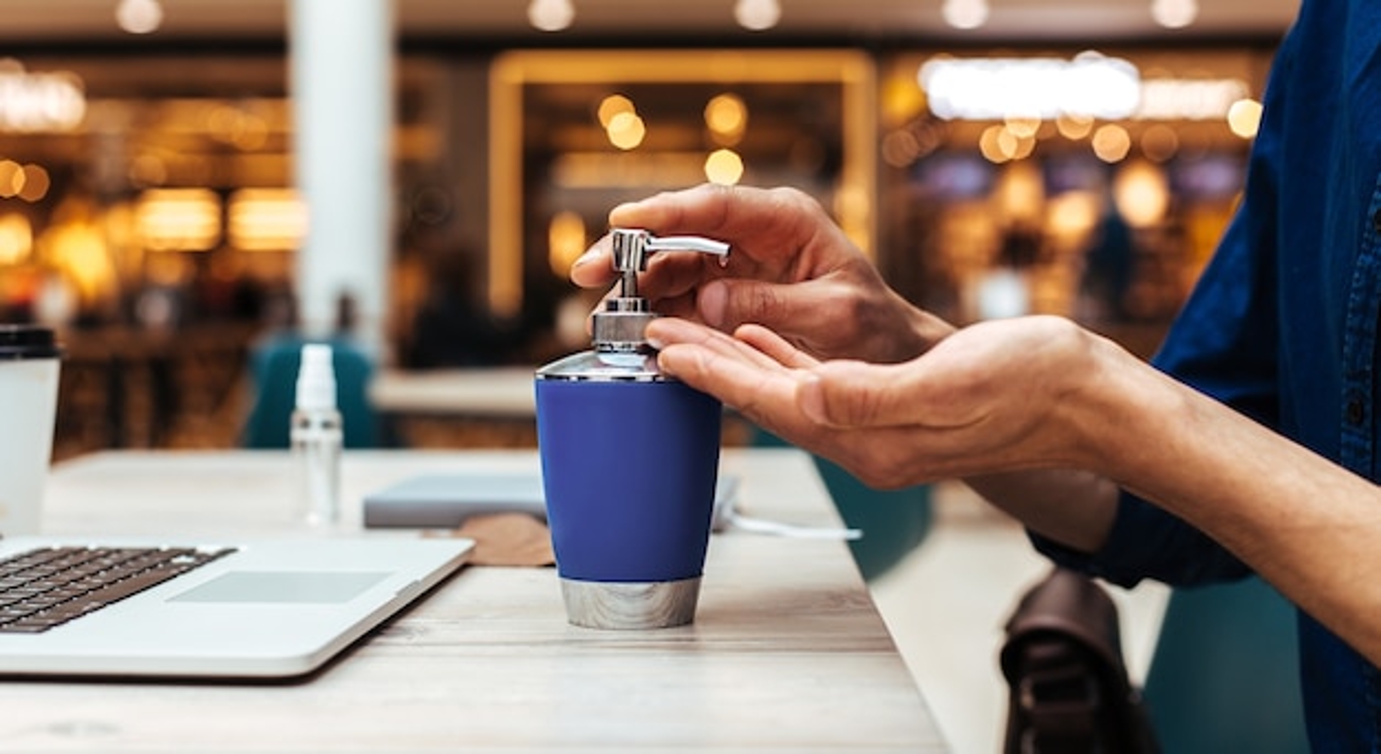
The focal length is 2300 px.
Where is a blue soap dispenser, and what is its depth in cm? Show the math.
Location: (629, 464)
Opposite edges: (629, 230), (629, 627)
Apparent span = 627 - 230 = 397 px
Actual span: about 16.9 cm
Distance from the camera = focal length * actual span / apparent span = 2300 * 16.9 / 397 = 97.9 cm
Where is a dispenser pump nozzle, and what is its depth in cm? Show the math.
Location: (629, 303)
Opposite edges: (598, 349), (671, 237)
Apparent span = sqrt((671 - 598)^2 + (349 - 237)^2) = 134 px
Actual span: about 5.8 cm
Distance from the camera = focal length * actual span / apparent span = 2300 * 5.8 / 134 = 99.6 cm
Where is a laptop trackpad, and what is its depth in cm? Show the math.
Location: (283, 587)
Opposite edges: (170, 600), (387, 576)
Apparent span = sqrt((387 - 170)^2 + (600 - 576)^2) = 218 px
Actual span: about 10.0 cm
Distance from the camera = focal length * actual span / apparent span = 2300 * 10.0 / 218 = 105.5 cm
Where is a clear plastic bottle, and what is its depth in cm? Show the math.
Location: (316, 437)
Opposite edges: (314, 345), (318, 525)
Apparent span = sqrt((318 - 314)^2 + (525 - 345)^2) = 180 px
Actual span: about 11.2 cm
Distance from the camera = focal length * actual span / apparent span = 2300 * 11.2 / 180 = 143.1 cm
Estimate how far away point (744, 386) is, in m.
0.924
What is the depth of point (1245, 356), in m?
1.342
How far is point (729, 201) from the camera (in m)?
1.098
